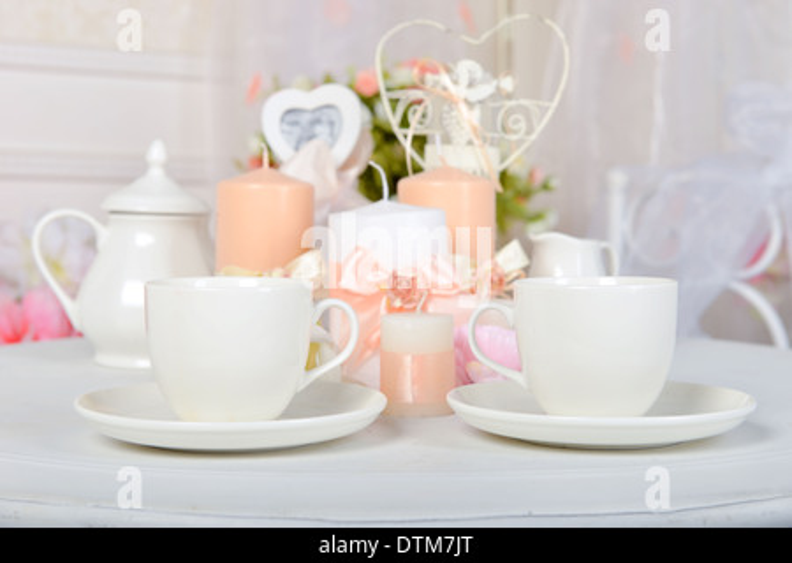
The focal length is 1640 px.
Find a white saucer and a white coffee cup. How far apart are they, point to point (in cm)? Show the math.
White saucer: pixel (282, 431), depth ≈ 79.6 cm
White coffee cup: pixel (234, 343), depth ≈ 81.2 cm
Gap in the image plane ≈ 4.9 cm
Depth gap = 81.2 − 79.6 = 1.6 cm
Total distance = √(gap in the image plane² + depth gap²) = √(4.9² + 1.6²) = 5.2 cm
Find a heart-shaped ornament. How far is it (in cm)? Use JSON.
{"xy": [470, 97], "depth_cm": 113.1}
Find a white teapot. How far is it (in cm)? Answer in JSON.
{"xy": [132, 259], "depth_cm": 106.0}
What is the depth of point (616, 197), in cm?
168.8
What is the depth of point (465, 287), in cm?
97.2
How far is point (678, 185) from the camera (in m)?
1.587
